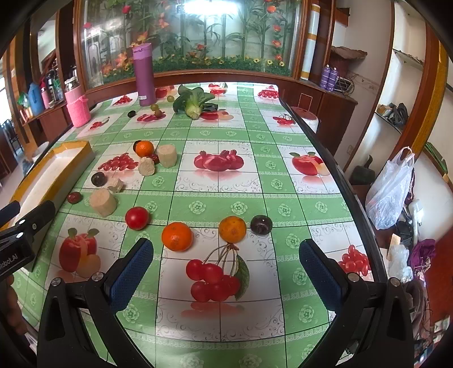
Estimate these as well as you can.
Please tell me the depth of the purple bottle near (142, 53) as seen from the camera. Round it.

0.36 m

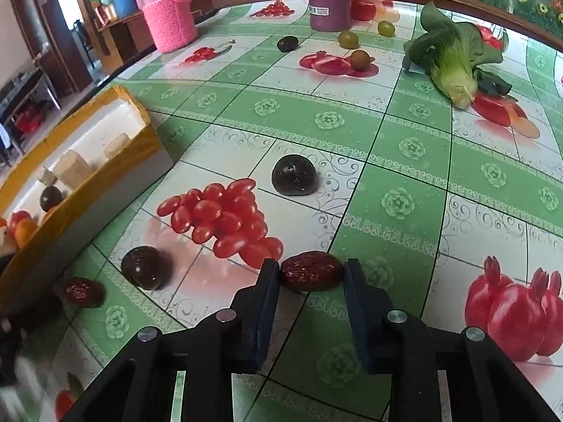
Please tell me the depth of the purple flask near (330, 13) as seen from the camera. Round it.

0.30 m

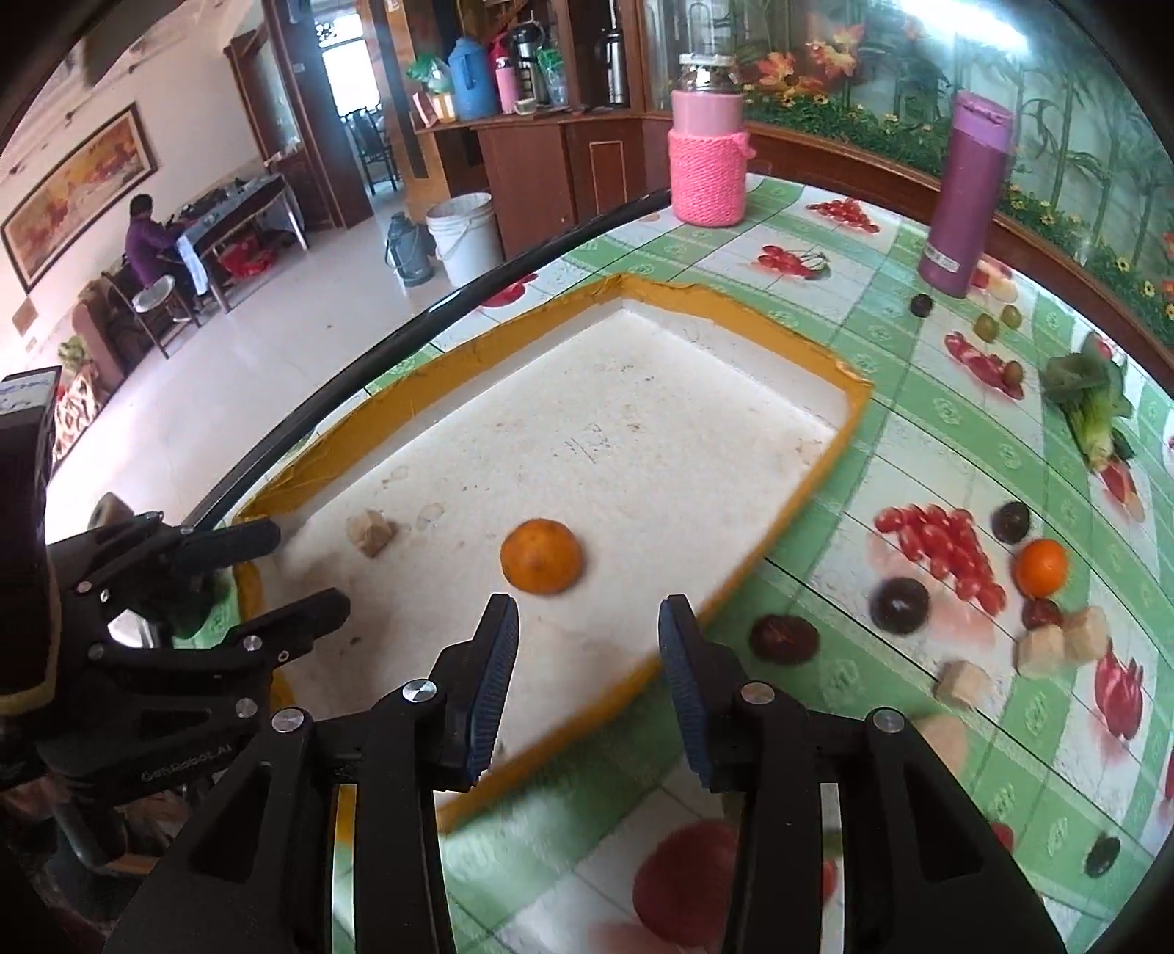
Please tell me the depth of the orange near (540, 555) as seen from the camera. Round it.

0.17 m

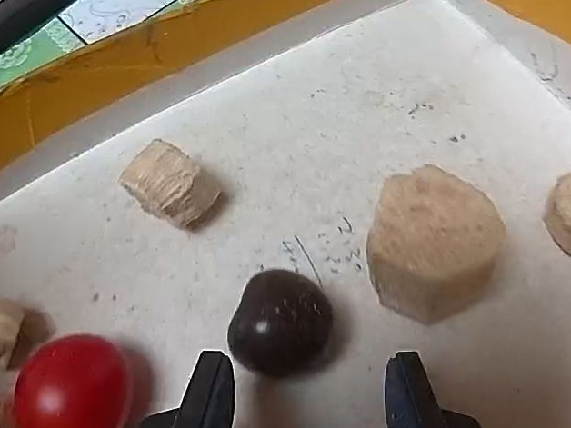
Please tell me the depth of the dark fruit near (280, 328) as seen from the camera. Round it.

0.13 m

